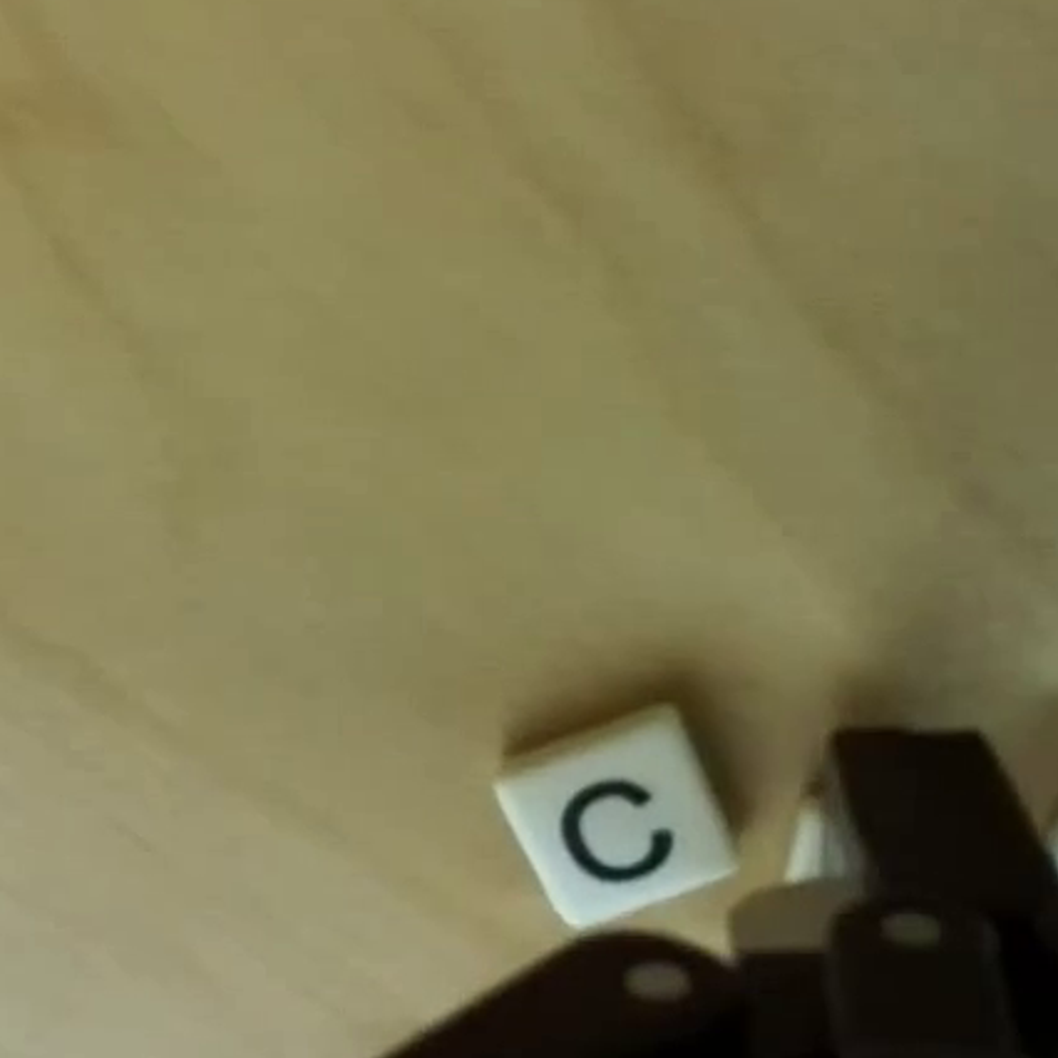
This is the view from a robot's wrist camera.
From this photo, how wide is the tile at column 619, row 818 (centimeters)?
1.9
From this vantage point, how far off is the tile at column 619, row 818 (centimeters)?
17.2
